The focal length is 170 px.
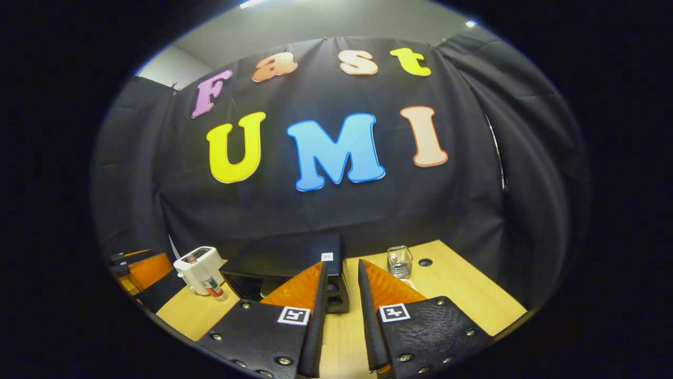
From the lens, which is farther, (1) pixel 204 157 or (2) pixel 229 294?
(1) pixel 204 157

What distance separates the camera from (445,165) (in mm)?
595

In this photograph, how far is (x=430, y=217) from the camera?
0.633m

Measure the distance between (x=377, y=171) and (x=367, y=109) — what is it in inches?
10.88

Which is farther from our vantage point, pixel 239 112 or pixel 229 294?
pixel 239 112

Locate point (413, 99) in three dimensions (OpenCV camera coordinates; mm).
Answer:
(319, -444, 553)

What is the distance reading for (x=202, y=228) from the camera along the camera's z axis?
1.986 feet

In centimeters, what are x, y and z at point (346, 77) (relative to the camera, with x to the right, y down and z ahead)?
(3.6, -54.5, 54.2)

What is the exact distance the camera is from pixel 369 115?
568 mm

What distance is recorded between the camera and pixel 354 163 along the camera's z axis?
1.961ft

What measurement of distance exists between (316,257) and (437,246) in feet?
1.756

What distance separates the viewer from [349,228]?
0.639 metres

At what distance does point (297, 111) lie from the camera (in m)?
0.565

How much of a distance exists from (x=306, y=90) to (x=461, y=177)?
78.0 cm

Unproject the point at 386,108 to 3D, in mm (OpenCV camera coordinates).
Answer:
(190, -374, 563)

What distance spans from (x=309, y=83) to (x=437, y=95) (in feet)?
1.860

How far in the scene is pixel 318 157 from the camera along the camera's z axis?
1.948 ft

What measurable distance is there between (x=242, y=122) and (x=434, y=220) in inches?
37.23

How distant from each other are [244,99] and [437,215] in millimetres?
1024

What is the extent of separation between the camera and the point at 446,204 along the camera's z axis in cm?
62.2
